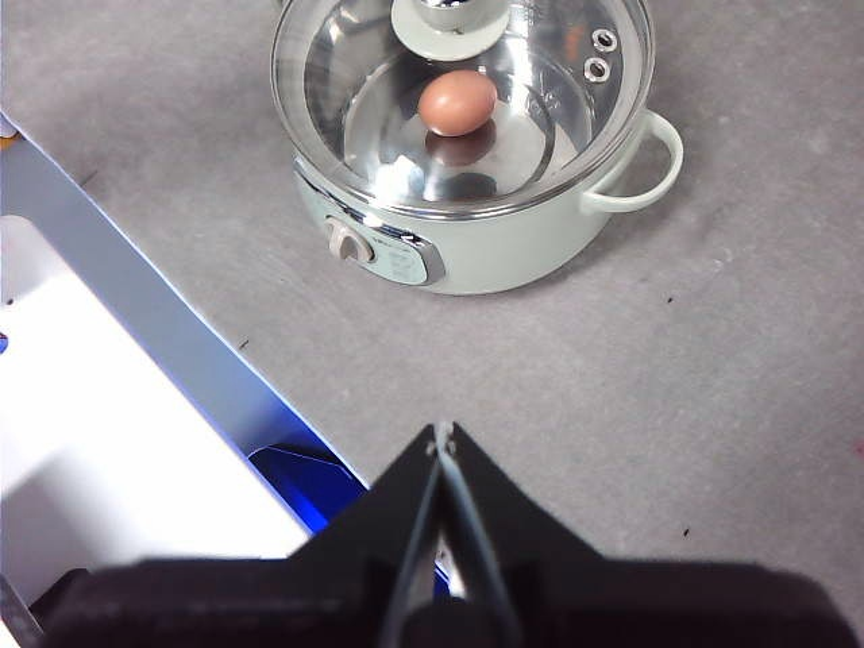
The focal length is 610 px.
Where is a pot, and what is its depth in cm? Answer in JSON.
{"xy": [473, 249], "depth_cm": 37.8}
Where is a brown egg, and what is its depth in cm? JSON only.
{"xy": [458, 103], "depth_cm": 43.0}
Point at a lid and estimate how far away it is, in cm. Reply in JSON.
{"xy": [540, 110], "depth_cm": 46.8}
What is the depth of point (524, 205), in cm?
34.7
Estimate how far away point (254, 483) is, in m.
0.440
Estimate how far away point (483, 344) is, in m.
0.463
